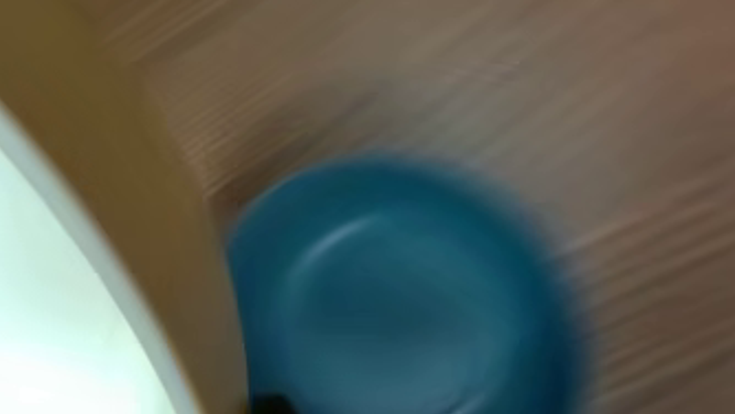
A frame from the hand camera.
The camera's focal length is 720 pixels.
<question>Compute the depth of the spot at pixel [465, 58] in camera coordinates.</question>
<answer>About 380 mm from the camera.</answer>
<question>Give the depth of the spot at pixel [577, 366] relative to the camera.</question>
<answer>Around 353 mm.</answer>
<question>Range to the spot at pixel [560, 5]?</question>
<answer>Its depth is about 372 mm.</answer>
